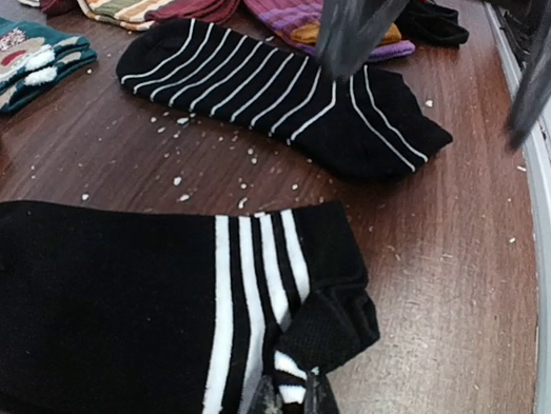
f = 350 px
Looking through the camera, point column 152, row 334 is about 10.2cm away.
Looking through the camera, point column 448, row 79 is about 21.9cm away.
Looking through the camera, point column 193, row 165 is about 15.2cm away.
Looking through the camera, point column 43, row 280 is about 10.5cm away.
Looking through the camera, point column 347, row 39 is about 9.4cm away.
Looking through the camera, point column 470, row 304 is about 11.9cm away.
